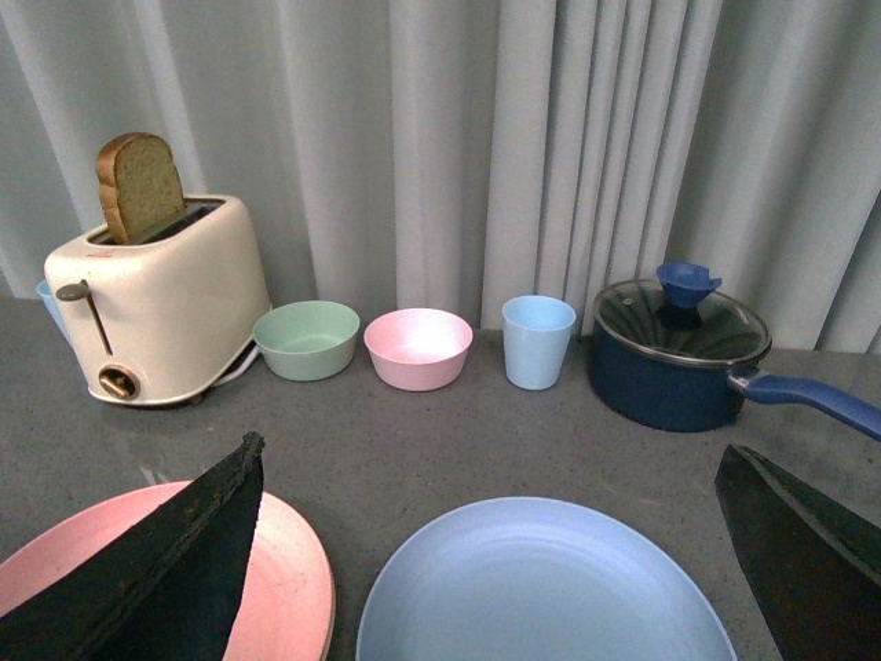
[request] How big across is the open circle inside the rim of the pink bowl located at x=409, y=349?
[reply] about 11.3 centimeters
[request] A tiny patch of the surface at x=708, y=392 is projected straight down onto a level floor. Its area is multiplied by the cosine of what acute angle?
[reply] about 87°
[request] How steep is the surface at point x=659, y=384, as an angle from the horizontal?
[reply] about 86°
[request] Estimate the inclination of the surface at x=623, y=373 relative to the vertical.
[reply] about 4°
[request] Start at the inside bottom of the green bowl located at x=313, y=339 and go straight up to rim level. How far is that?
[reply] about 3.6 centimeters
